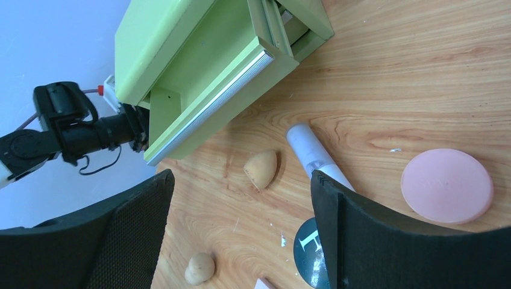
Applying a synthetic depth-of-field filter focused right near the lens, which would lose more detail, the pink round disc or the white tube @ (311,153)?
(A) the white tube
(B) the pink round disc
A
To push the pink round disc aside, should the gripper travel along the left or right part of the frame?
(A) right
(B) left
A
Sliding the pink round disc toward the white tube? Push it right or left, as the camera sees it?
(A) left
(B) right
A
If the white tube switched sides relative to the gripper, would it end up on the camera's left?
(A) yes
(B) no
A
